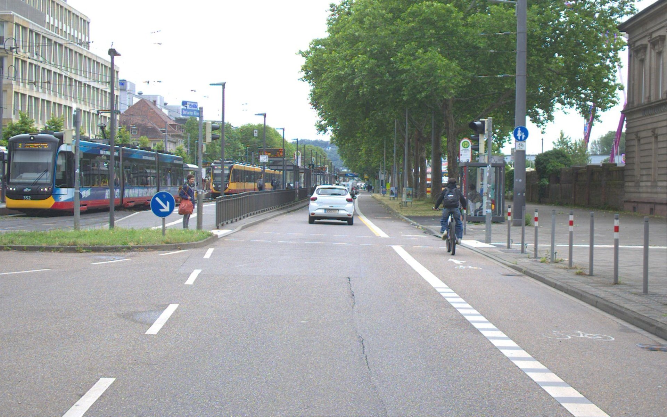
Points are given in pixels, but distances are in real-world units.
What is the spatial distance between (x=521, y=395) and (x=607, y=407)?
0.69 metres

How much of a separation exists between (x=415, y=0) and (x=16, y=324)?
51.9 meters

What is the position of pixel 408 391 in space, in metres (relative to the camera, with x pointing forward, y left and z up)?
(9.32, -0.61, -1.46)

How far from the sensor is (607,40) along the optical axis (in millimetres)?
66010

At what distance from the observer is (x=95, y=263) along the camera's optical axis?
2221 centimetres

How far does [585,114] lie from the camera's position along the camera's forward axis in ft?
245

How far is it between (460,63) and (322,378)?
4963cm

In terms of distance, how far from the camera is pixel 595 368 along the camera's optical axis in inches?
431

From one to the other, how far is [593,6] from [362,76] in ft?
41.6

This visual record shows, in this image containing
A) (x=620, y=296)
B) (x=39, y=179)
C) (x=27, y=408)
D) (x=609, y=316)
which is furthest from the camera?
(x=39, y=179)

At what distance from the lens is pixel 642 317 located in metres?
14.8

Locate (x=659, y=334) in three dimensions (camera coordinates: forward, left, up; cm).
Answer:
(1377, -379, -149)

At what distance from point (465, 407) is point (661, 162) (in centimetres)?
4989

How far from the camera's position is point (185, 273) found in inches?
799

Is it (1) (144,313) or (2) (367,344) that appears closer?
(2) (367,344)

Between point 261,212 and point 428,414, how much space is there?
39121mm

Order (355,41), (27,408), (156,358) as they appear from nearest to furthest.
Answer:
(27,408), (156,358), (355,41)

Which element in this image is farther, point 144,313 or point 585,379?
point 144,313

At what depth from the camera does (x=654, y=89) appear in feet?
195

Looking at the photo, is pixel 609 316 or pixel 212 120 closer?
pixel 609 316

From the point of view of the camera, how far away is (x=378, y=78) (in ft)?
199

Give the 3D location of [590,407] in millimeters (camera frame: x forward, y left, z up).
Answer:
(8839, -1924, -1501)

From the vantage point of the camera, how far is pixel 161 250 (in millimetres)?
25503
